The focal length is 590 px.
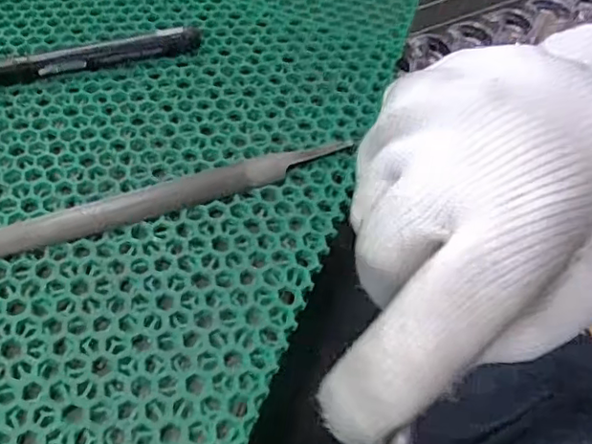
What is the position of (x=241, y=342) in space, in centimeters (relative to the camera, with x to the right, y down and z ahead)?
(-2.7, 5.6, 28.1)

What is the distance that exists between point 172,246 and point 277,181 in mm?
71

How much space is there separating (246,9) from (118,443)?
1.003 feet

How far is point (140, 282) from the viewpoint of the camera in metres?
0.291

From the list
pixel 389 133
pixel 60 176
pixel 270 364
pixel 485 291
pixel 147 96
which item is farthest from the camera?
pixel 147 96

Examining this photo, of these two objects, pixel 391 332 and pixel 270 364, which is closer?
pixel 391 332

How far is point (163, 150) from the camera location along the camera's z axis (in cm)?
34.0

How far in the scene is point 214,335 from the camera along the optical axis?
11.06 inches

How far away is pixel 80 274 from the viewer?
0.944 feet

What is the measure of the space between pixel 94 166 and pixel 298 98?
0.441 ft

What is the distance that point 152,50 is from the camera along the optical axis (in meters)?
0.375

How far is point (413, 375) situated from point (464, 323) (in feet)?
0.057

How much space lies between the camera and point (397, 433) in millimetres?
158

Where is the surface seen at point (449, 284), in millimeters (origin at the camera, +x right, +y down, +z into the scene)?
(35, 15, 153)

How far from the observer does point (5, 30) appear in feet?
1.256

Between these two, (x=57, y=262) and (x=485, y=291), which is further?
(x=57, y=262)

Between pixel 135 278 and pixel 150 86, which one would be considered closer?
pixel 135 278

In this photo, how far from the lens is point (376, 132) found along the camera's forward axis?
19.3cm

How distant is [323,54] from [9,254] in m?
0.241

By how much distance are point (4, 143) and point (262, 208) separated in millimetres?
158

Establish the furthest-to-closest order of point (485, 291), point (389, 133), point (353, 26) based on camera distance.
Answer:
1. point (353, 26)
2. point (389, 133)
3. point (485, 291)

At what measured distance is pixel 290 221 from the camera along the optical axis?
32.4 centimetres

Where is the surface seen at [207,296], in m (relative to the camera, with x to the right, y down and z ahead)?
(-0.045, 0.036, 0.292)
